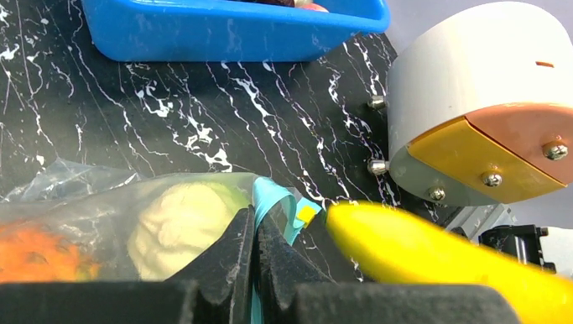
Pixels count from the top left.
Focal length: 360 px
Find the depth of the surface at (117,166).
Answer:
About 34.5cm from the camera.
Is it the surface at (519,28) or the surface at (522,197) that's closer to the camera?
Answer:
The surface at (519,28).
closer to camera: the surface at (279,119) or the surface at (390,183)?
Answer:
I'd say the surface at (279,119).
The surface at (519,28) to the surface at (449,62), how far?
Answer:
Approximately 8.2cm.
Say the depth of the surface at (43,120).
Answer:
Looks like 32.0cm.
Can you tell how far the surface at (449,62) is from the camera?
Answer:
The surface at (449,62) sits about 46.1cm away.
Estimate how far the surface at (279,119) lies from the surface at (390,183) in the physical scene.
Answer:
roughly 21.3cm
How far is it from the surface at (522,197) over to the surface at (117,166)?
Answer:
Estimated: 52.3cm.
